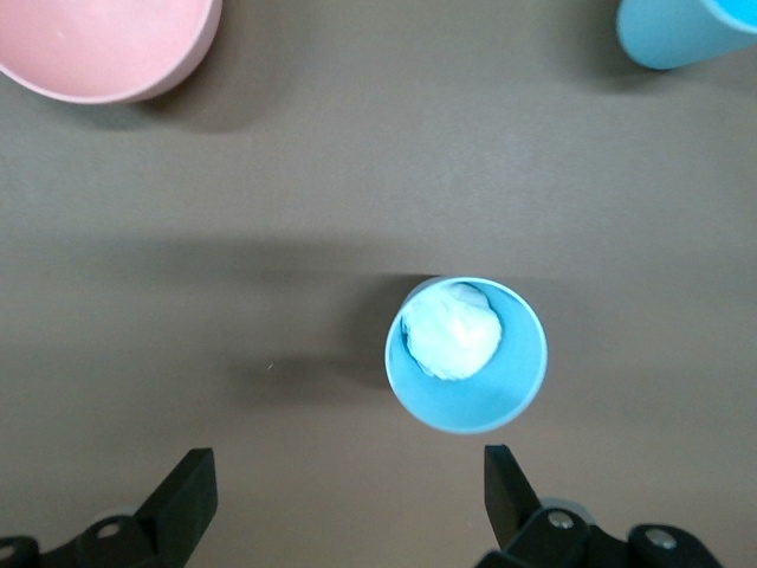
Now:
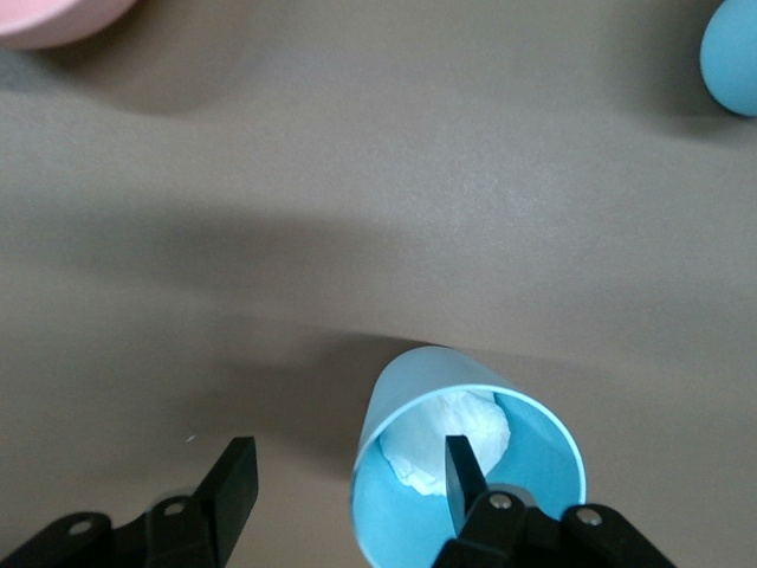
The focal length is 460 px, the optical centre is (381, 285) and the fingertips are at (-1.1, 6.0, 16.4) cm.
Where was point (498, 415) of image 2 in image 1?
[492, 316]
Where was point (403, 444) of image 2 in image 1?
[424, 343]
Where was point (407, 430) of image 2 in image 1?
[426, 333]
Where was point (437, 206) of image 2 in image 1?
[431, 171]
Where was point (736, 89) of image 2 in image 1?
[650, 50]
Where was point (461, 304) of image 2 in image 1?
[459, 243]
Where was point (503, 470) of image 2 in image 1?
[498, 362]
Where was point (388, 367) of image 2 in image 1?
[408, 295]
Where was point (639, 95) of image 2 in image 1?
[575, 66]
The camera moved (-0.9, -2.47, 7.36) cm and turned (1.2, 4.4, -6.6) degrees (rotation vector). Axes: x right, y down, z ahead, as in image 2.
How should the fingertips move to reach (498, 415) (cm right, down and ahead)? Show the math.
Same point in image 1: (492, 316)
Lens distortion: small
With the camera's turn undone = (492, 316) rotated by (-1.2, -4.4, 6.6) degrees = (451, 336)
Parallax in y = 336 - 415 = -79 px
Pixels from centre = 336 - 285 = 51 px
Depth = (focal length * move down - pixels from centre * move ahead) / parallax = (460 * (-2.47) - 51 * 7.36) / (-79) = (-1136.2 - 375.36) / (-79) = -1511.56 / (-79) = 19.1 cm
Right of the camera = (x - centre x) * depth / focal length = (498 - 381) * 19.1 / 460 = 4.9 cm
Down from the camera = (y - centre y) * depth / focal length = (415 - 285) * 19.1 / 460 = 5.4 cm
From the fingertips = (right, down, depth) - fingertips = (4.9, 5.4, 19.1) - (-1.1, 6.0, 16.4) = (6.0, -0.6, 2.7) cm
If I closed now, would that point be between the fingertips? no
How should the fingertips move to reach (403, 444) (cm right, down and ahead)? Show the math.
Same point in image 1: (424, 343)
Lens distortion: small
With the camera's turn undone = (424, 343) rotated by (-1.2, -4.4, 6.6) degrees = (381, 355)
Parallax in y = 355 - 444 = -89 px
Pixels from centre = 355 - 285 = 70 px
Depth = (focal length * move down - pixels from centre * move ahead) / parallax = (460 * (-2.47) - 70 * 7.36) / (-89) = (-1136.2 - 515.2) / (-89) = -1651.4 / (-89) = 18.6 cm
Right of the camera = (x - centre x) * depth / focal length = (403 - 381) * 18.6 / 460 = 0.9 cm
Down from the camera = (y - centre y) * depth / focal length = (444 - 285) * 18.6 / 460 = 6.4 cm
From the fingertips = (right, down, depth) - fingertips = (0.9, 6.4, 18.6) - (-1.1, 6.0, 16.4) = (2.0, 0.4, 2.2) cm
If I closed now, would that point be between the fingertips? no
